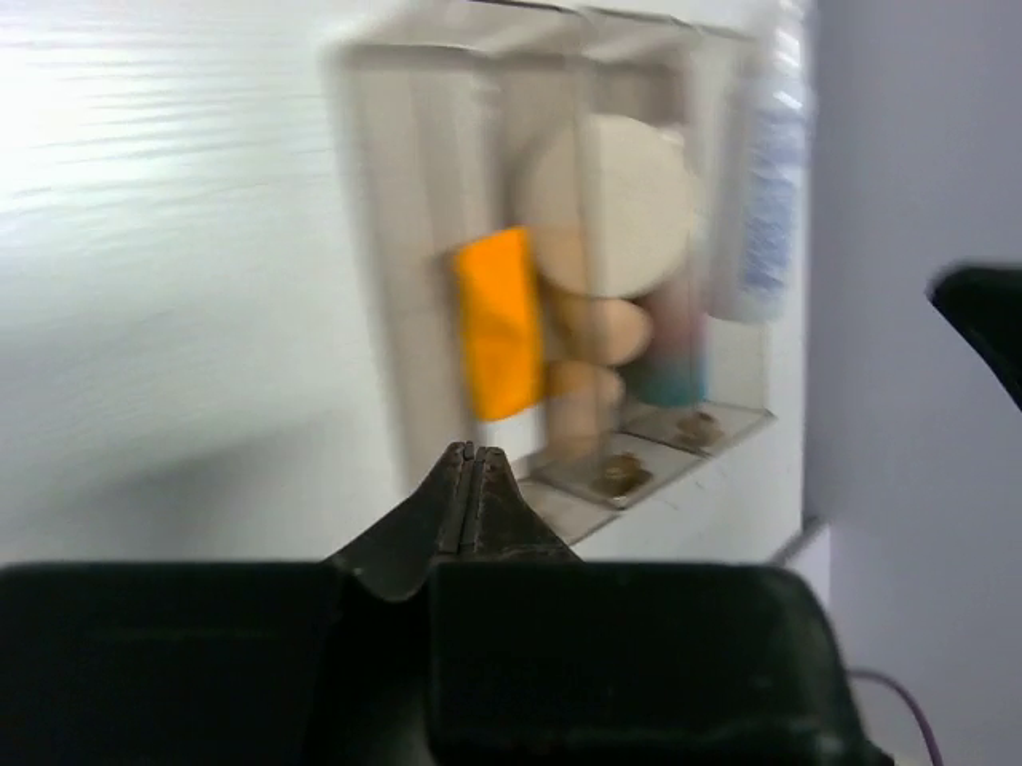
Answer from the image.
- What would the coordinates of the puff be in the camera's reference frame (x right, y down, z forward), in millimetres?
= (57, -93, 305)
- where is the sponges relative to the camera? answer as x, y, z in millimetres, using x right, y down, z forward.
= (51, -16, 336)
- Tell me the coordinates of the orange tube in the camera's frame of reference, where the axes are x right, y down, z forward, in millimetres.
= (-1, -32, 295)
